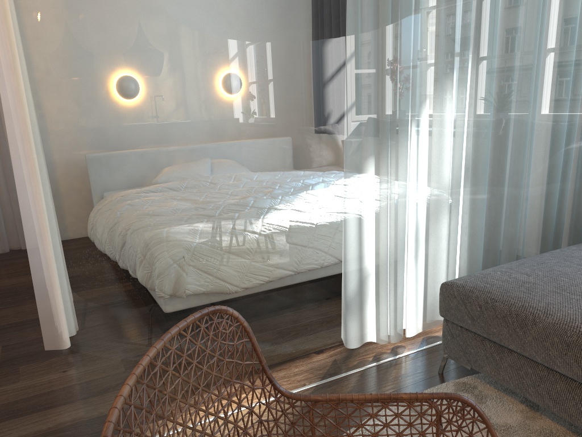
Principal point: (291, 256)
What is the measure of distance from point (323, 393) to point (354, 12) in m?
1.39

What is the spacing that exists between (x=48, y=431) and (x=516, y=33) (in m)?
2.39

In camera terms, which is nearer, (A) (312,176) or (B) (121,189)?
(B) (121,189)

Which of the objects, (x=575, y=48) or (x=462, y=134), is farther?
(x=575, y=48)

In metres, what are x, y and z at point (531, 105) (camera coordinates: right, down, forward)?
(1.06, -0.66, 2.21)

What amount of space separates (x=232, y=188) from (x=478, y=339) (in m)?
1.03

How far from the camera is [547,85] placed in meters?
2.22

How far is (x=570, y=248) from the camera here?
2.15 metres

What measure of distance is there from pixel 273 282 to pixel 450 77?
106cm

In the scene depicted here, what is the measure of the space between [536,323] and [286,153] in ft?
3.21

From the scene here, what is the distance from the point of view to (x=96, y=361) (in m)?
1.59

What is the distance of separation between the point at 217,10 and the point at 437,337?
63.6 inches

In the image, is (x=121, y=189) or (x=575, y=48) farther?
(x=575, y=48)

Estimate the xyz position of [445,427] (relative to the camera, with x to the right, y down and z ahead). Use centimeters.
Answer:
(35, 39, 114)

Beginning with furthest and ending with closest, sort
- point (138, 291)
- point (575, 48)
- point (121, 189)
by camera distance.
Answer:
point (575, 48), point (138, 291), point (121, 189)

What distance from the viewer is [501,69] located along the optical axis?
207 centimetres

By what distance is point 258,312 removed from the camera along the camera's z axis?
1.82 metres

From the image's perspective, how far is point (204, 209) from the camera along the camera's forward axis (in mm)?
1629

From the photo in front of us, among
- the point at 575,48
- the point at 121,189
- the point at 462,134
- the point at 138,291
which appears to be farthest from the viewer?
the point at 575,48

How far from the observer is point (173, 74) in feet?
4.87

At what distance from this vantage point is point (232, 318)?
3.55 feet

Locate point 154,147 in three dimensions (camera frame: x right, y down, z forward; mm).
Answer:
(-411, -326, 1510)

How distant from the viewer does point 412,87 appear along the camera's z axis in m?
1.89
